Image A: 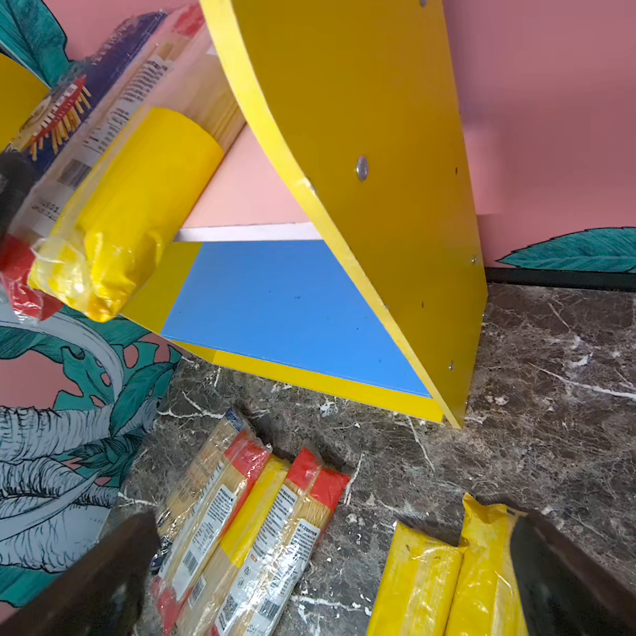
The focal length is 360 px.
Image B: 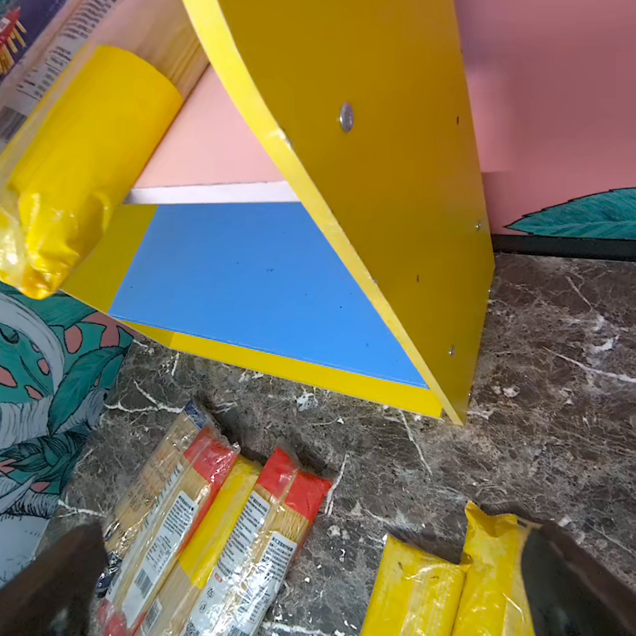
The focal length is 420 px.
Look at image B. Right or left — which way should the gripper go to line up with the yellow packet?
Right

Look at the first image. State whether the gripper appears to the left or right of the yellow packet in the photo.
Left

